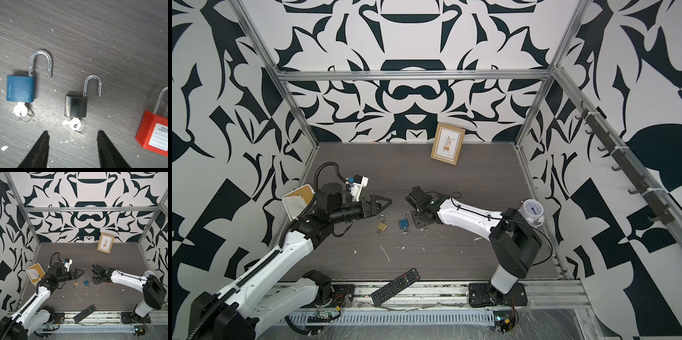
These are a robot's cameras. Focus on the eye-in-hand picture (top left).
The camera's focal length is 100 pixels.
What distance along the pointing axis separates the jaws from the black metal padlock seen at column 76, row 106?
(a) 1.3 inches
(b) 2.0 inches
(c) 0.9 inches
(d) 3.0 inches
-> b
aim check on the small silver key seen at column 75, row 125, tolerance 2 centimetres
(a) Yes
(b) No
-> b
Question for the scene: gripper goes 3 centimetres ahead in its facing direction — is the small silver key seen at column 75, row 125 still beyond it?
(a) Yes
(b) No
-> a
